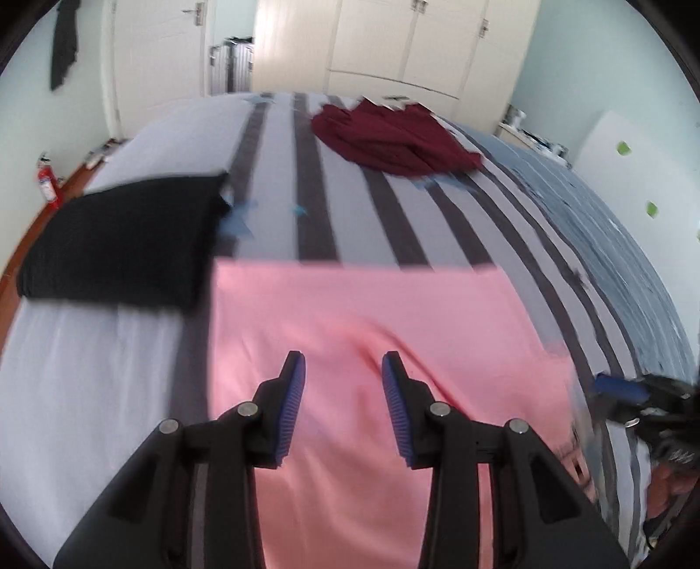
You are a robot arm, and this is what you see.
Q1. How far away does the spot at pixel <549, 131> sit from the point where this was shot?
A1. 107.2 cm

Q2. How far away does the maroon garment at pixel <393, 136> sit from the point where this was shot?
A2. 39.2 cm

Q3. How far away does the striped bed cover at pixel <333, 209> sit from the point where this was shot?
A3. 30.6 cm

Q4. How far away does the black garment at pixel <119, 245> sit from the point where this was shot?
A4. 18.0 cm

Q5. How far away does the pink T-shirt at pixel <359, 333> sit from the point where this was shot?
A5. 19.7 cm

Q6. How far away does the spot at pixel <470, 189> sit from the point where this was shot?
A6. 42.2 cm

